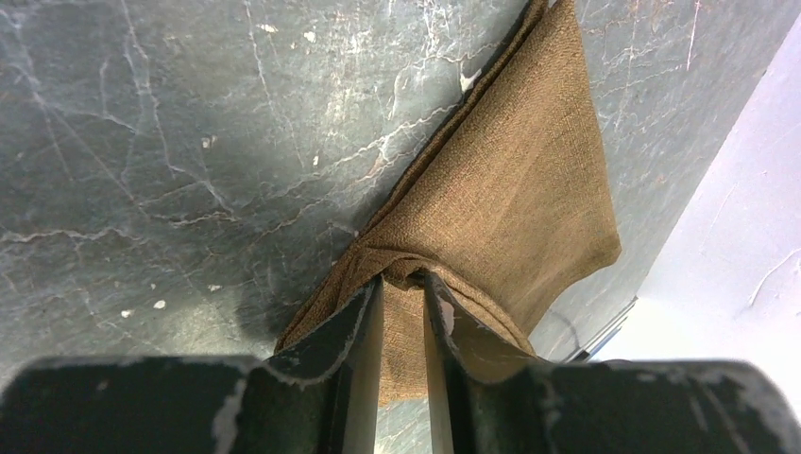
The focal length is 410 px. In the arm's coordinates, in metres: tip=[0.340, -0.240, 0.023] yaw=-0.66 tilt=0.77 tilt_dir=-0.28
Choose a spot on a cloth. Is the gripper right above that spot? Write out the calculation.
Cloth: pixel (496, 215)
Where the gripper would land: (393, 273)
Offset right in the picture ≈ 0.066 m
Offset up in the picture ≈ -0.005 m (as if seen from straight overhead; perspective puts the point's pixel above the landing spot)
Picture right, in the arm's axes = (cos(yaw), sin(yaw)) = (cos(-0.66), sin(-0.66)) = (0.790, -0.613)
Picture up, in the arm's axes = (-sin(yaw), cos(yaw)) = (0.613, 0.790)
Move = offset right × picture right + offset up × picture up = 0.066 × (0.790, -0.613) + (-0.005) × (0.613, 0.790) = (0.049, -0.044) m
New position = tip + move = (0.340, -0.240) + (0.049, -0.044) = (0.389, -0.284) m
Distance to move = √(0.049² + (-0.044)²) = 0.066 m
Lined up (within 0.02 m)? 0.066 ≥ 0.02, so no
